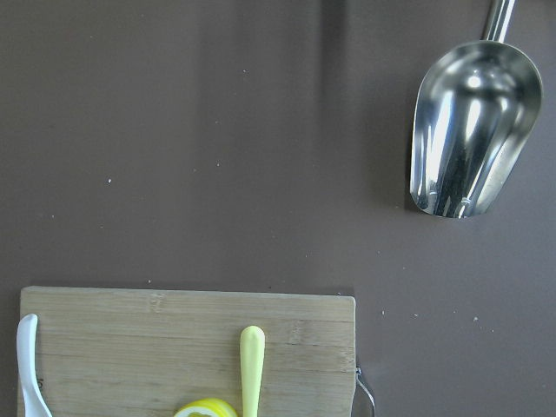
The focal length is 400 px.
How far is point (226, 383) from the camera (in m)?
0.37
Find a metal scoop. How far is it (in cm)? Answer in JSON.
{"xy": [479, 97], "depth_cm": 34.2}
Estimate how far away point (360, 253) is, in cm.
37.5
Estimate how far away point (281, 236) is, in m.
0.39
